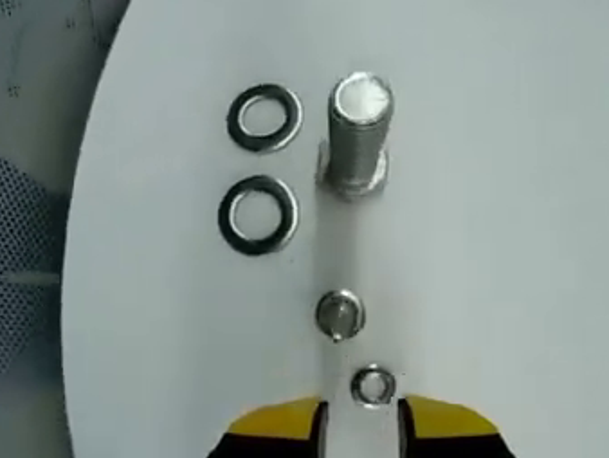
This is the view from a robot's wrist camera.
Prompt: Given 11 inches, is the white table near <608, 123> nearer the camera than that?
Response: Yes.

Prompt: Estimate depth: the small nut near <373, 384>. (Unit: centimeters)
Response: 15.5 centimeters.

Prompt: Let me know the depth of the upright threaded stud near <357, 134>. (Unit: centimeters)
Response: 10.9 centimeters.

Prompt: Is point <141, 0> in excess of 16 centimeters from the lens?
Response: Yes.

